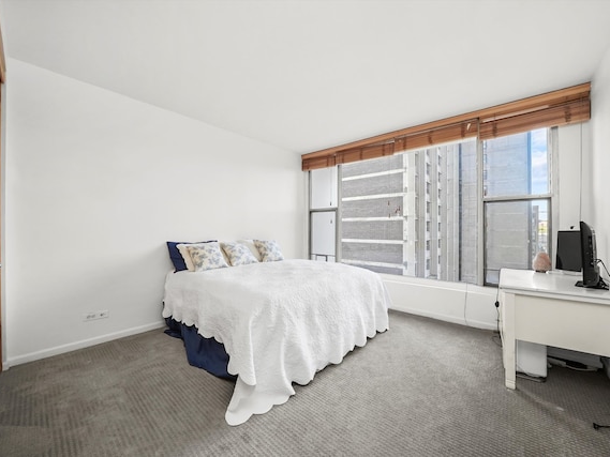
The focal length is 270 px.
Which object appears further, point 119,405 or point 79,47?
point 79,47

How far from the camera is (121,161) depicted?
9.19 feet

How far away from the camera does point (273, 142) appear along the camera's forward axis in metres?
4.37

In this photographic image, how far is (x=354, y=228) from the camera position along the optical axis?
4.60 meters

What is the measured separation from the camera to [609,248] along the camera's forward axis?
2.09 m

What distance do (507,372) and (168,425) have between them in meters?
2.24

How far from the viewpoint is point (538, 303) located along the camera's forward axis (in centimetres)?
180

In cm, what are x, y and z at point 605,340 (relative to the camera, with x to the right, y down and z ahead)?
(177, 67, 162)

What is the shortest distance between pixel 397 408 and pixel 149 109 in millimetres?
3650

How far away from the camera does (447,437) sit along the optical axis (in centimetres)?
146

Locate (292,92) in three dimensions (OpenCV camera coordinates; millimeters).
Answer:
(-133, -1377, 2730)

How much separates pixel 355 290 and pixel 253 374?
128cm

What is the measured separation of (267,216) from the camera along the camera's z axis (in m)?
4.37

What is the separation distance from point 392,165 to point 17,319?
461 cm

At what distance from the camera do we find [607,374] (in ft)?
6.82

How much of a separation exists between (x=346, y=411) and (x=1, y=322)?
273 cm

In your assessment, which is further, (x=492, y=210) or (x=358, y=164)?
(x=358, y=164)

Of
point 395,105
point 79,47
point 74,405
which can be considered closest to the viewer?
point 74,405

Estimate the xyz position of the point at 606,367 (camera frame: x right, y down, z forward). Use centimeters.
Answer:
(233, 108, 212)

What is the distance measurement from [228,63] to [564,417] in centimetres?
337

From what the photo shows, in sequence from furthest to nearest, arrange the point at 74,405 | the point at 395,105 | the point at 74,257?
the point at 395,105
the point at 74,257
the point at 74,405

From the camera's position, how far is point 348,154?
437cm

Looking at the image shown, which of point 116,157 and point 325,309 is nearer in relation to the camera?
point 325,309
